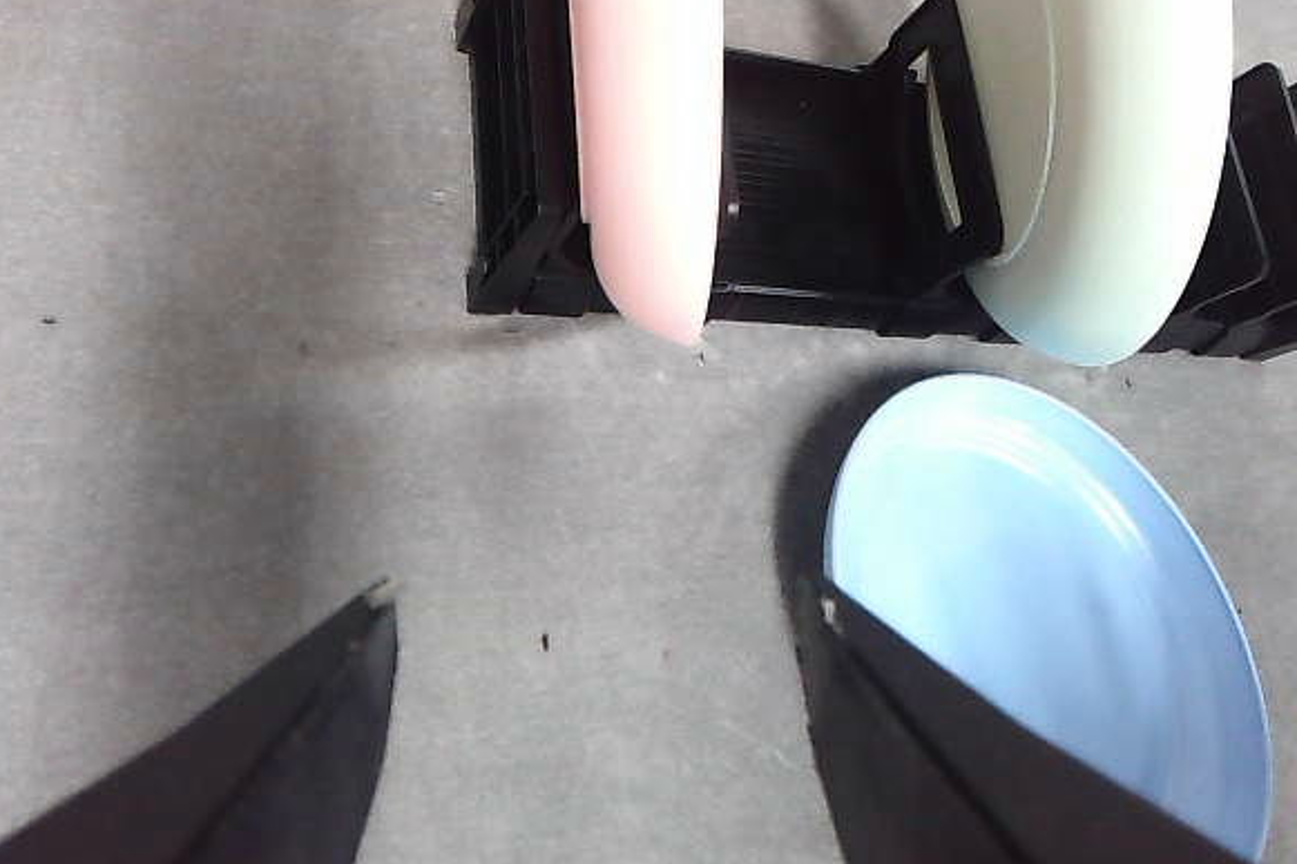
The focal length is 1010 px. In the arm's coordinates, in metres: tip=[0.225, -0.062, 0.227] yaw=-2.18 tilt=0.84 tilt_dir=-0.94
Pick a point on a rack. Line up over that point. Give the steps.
Rack: at (806, 190)
Going straight down, the gripper lands at: (364, 740)
Gap right in the picture ≈ 0.158 m
Gap up in the picture ≈ 0.215 m
Picture right, in the arm's axes = (cos(yaw), sin(yaw)) = (cos(-2.18), sin(-2.18)) = (-0.572, -0.820)
Picture up, in the arm's axes = (-sin(yaw), cos(yaw)) = (0.820, -0.572)
Move = gap right × picture right + gap up × picture up = 0.158 × (-0.572, -0.820) + 0.215 × (0.820, -0.572) = (0.086, -0.253) m
Target = tip + move = (0.225, -0.062) + (0.086, -0.253) = (0.311, -0.315) m
Distance to move = √(0.086² + (-0.253)²) = 0.267 m
Lined up before the move (within 0.02 m)? 0.267 ≥ 0.02, so no
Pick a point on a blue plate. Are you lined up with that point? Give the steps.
Blue plate: at (1028, 570)
Going straight down, the gripper lands at: (364, 740)
Gap right in the picture ≈ 0.254 m
Gap up in the picture ≈ 0.069 m
Picture right, in the arm's axes = (cos(yaw), sin(yaw)) = (cos(-2.18), sin(-2.18)) = (-0.572, -0.820)
Picture up, in the arm's axes = (-sin(yaw), cos(yaw)) = (0.820, -0.572)
Move = gap right × picture right + gap up × picture up = 0.254 × (-0.572, -0.820) + 0.069 × (0.820, -0.572) = (-0.089, -0.248) m
Target = tip + move = (0.225, -0.062) + (-0.089, -0.248) = (0.136, -0.310) m
Distance to move = √((-0.089)² + (-0.248)²) = 0.263 m
Lined up (within 0.02 m)? 0.263 ≥ 0.02, so no
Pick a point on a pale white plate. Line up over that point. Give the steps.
Pale white plate: at (1097, 77)
Going straight down, the gripper lands at: (364, 740)
Gap right in the picture ≈ 0.155 m
Gap up in the picture ≈ 0.158 m
Picture right, in the arm's axes = (cos(yaw), sin(yaw)) = (cos(-2.18), sin(-2.18)) = (-0.572, -0.820)
Picture up, in the arm's axes = (-sin(yaw), cos(yaw)) = (0.820, -0.572)
Move = gap right × picture right + gap up × picture up = 0.155 × (-0.572, -0.820) + 0.158 × (0.820, -0.572) = (0.041, -0.217) m
Target = tip + move = (0.225, -0.062) + (0.041, -0.217) = (0.266, -0.279) m
Distance to move = √(0.041² + (-0.217)²) = 0.221 m
Lined up before the move (within 0.02 m)? 0.221 ≥ 0.02, so no
